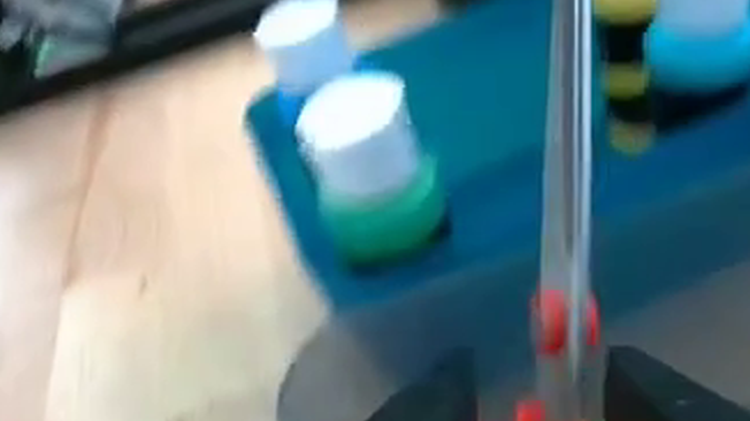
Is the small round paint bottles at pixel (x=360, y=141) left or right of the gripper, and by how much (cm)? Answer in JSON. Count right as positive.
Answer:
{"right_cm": -3.6}
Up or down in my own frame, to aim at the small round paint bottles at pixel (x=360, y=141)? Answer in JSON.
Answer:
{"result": "up"}
